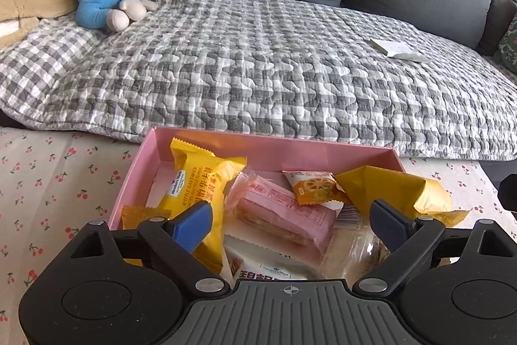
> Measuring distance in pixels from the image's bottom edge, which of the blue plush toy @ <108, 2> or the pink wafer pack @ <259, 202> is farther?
the blue plush toy
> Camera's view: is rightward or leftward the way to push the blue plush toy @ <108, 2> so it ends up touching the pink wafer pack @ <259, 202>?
rightward
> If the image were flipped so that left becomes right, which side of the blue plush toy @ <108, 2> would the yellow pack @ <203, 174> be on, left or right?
left
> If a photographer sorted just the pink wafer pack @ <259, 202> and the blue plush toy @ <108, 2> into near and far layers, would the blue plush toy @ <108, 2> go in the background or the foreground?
the background
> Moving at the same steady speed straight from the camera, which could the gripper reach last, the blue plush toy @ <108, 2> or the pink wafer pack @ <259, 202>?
the blue plush toy
